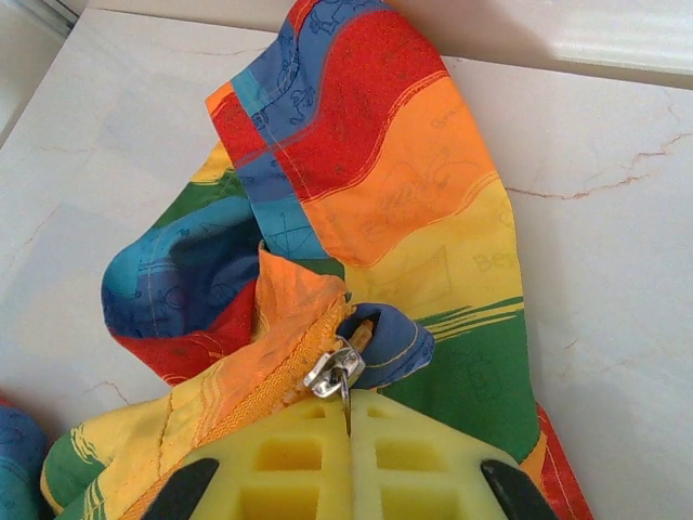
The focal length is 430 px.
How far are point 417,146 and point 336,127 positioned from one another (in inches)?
2.43

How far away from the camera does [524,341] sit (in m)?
0.155

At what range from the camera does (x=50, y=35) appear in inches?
23.22

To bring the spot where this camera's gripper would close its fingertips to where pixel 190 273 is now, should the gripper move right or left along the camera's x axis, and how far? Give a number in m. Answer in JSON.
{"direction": "left", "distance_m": 0.078}

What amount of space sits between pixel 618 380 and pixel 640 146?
0.331 feet

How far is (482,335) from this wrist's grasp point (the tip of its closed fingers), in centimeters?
8.5

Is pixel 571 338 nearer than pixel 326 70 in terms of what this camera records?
Yes

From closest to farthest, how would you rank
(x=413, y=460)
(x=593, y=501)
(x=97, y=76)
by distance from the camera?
1. (x=413, y=460)
2. (x=593, y=501)
3. (x=97, y=76)

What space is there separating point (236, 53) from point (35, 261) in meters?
0.276

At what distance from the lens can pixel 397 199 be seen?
0.206 metres

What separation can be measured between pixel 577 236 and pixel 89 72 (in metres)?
0.528

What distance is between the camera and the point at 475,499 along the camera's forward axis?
0.055 m

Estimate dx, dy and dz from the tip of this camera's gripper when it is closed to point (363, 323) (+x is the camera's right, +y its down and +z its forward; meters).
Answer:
(0.004, -0.016, 0.025)

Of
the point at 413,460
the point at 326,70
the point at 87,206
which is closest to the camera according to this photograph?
the point at 413,460

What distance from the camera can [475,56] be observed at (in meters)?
0.236

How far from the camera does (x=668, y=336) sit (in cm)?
16.0

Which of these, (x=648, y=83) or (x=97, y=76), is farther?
(x=97, y=76)

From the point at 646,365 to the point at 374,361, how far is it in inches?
4.51

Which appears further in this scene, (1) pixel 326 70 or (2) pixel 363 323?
(1) pixel 326 70

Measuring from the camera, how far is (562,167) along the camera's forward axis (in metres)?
0.197

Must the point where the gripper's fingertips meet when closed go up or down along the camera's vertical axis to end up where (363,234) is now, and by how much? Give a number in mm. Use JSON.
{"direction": "up", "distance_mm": 46}

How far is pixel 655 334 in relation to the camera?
162 millimetres

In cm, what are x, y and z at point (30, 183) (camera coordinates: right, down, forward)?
(-34.4, -8.4, 46.2)

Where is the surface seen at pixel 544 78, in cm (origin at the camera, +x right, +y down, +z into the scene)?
(10.0, -9.1, 21.2)

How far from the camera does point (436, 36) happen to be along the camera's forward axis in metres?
0.238

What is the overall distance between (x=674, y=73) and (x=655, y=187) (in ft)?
0.168

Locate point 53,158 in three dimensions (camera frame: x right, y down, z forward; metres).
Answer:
(-0.313, -0.109, 0.453)
